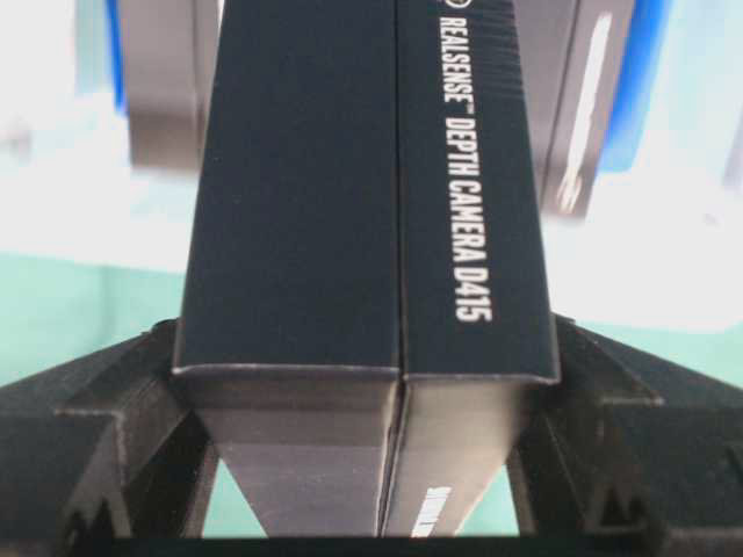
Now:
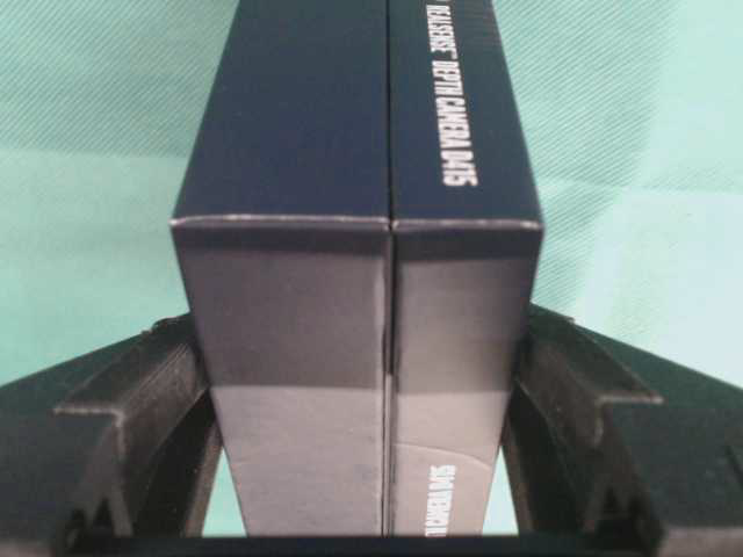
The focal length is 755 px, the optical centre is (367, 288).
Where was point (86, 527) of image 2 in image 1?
on the gripper
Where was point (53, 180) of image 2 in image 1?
hidden
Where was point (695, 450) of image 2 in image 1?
on the gripper
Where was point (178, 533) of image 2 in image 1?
on the gripper
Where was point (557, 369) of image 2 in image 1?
on the gripper
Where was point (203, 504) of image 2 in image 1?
on the gripper
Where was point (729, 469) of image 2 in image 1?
on the gripper
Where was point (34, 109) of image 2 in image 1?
hidden
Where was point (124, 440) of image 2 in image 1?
on the gripper
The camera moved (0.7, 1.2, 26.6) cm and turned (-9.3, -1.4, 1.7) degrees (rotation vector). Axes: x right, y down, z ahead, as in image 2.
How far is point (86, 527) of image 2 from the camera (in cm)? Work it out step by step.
Same point in image 1: it moves with the camera, so can't triangulate
Depth by eye ≈ 8.7 cm
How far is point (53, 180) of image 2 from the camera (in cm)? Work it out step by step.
Same point in image 1: hidden, so can't triangulate
Depth by eye ≈ 22.9 cm
